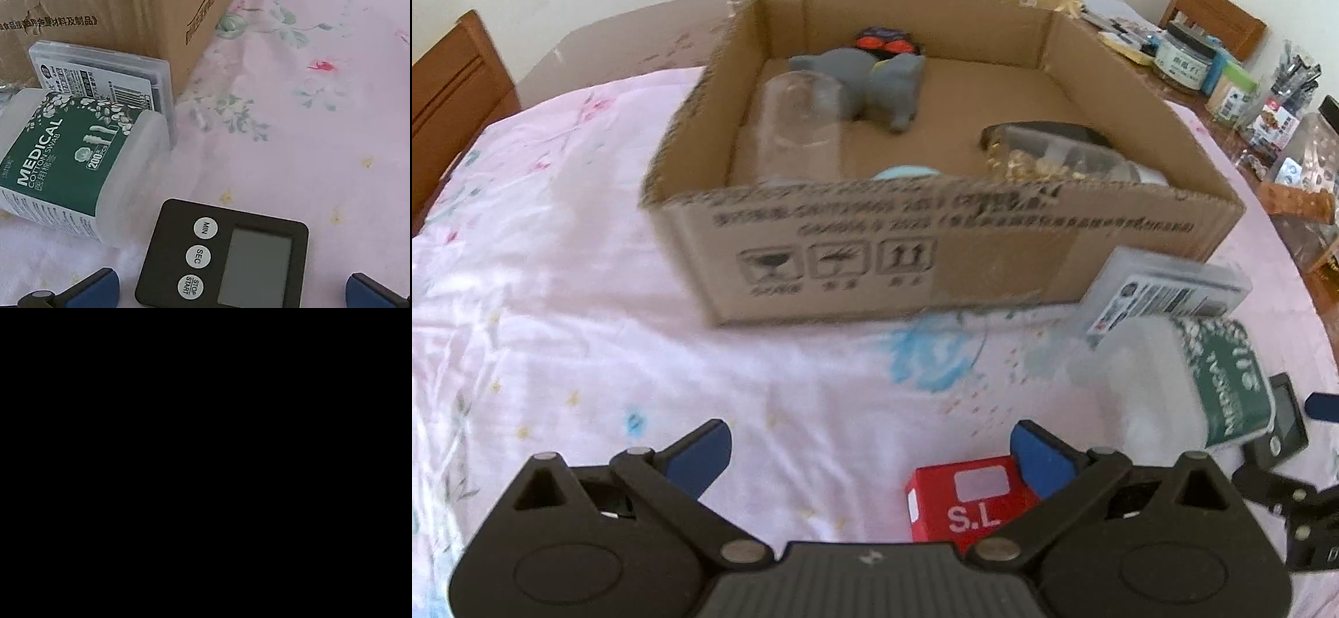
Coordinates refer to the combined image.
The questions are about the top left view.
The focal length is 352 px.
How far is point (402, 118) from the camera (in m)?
0.202
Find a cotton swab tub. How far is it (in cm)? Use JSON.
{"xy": [67, 162], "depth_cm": 13.2}
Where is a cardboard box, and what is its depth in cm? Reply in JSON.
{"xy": [161, 7], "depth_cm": 14.2}
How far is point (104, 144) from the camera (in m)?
0.137
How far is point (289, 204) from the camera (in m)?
0.169
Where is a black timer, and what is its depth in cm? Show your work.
Location: (227, 263)
Endpoints: (147, 251), (302, 280)
Size in pixels = √((302 - 147)² + (280 - 251)²) = 158 px
Actual size ≈ 6.7 cm
Distance from the camera = focal length × actual size / size in pixels = 352 × 6.7 / 158 = 14.9 cm
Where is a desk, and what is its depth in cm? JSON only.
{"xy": [340, 105], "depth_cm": 20.5}
